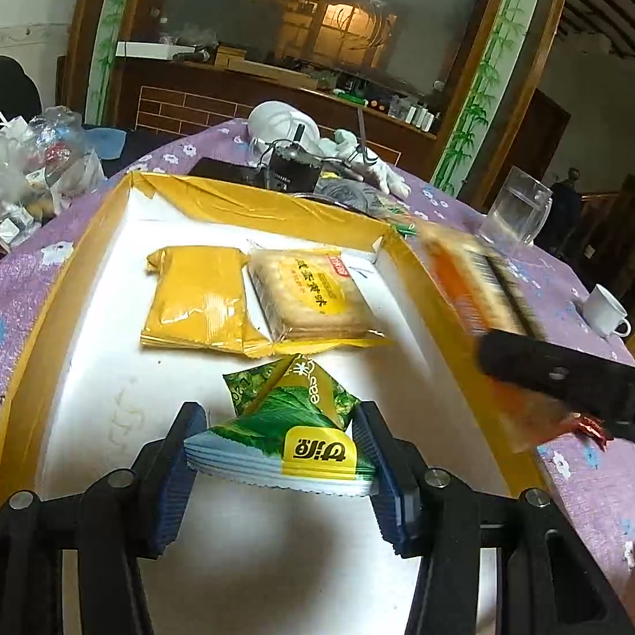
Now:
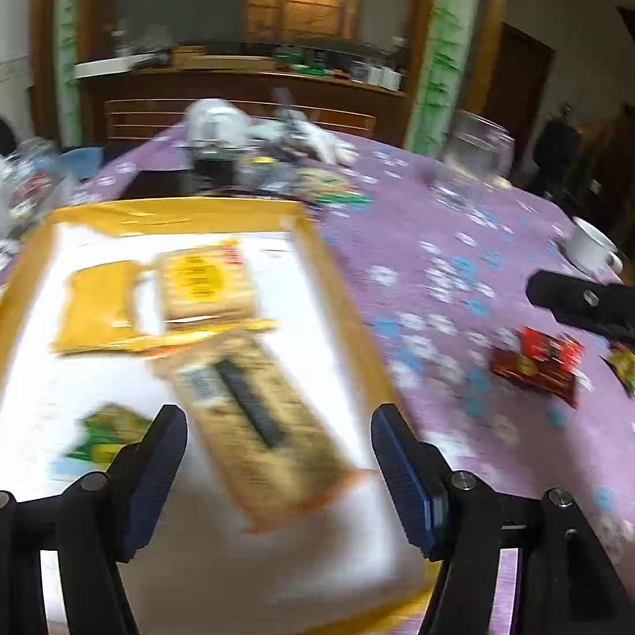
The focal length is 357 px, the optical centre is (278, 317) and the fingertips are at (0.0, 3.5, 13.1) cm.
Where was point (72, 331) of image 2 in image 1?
[172, 319]
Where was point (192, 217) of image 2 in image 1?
[285, 216]
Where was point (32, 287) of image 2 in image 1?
[101, 255]
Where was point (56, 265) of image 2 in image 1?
[122, 236]
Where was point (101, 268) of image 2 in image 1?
[203, 250]
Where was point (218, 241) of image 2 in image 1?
[312, 249]
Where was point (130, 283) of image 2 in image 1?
[239, 275]
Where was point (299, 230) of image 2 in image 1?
[386, 255]
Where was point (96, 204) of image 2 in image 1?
[180, 177]
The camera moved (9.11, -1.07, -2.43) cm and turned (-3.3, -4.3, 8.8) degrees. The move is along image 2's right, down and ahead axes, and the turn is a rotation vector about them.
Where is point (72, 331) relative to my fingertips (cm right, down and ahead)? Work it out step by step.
Match in image 1: (172, 319)
Lens distortion: too large to triangulate
Estimated depth ≈ 20.1 cm
Right of the camera ≈ -13.2 cm
Down from the camera ≈ 0.9 cm
Offset = (right, down, depth) - fingertips = (-13.2, 0.9, 20.1) - (0.0, 3.5, 13.1) = (-13.2, -2.6, 7.0) cm
Between the fingers? no
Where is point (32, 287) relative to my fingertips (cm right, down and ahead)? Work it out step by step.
Match in image 1: (101, 255)
Lens distortion: too large to triangulate
Estimated depth ≈ 23.0 cm
Right of the camera ≈ -19.2 cm
Down from the camera ≈ -2.4 cm
Offset = (right, down, depth) - fingertips = (-19.2, -2.4, 23.0) - (0.0, 3.5, 13.1) = (-19.2, -5.9, 9.9) cm
Between the fingers? no
